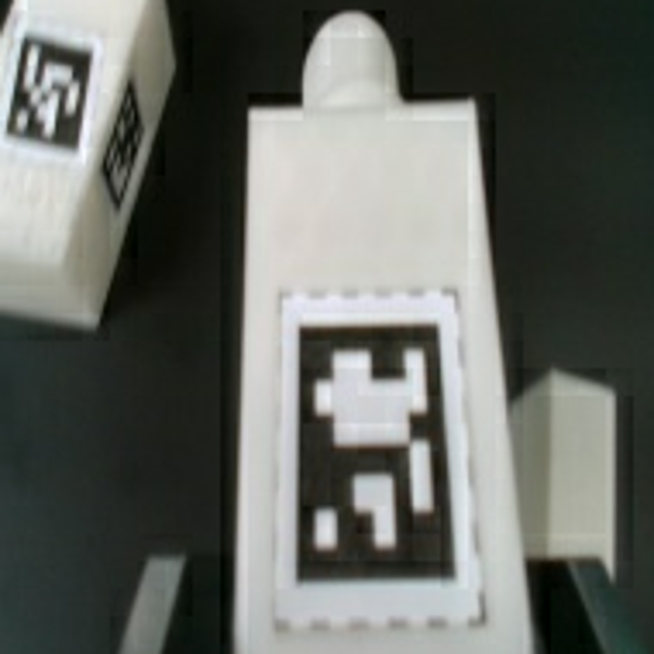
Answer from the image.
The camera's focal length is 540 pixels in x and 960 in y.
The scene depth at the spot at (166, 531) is one hundred seventy-five millimetres.
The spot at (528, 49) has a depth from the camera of two hundred twenty-two millimetres.
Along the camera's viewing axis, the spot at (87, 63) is one hundred sixty-three millimetres out.
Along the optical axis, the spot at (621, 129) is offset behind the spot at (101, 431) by forty-two millimetres.
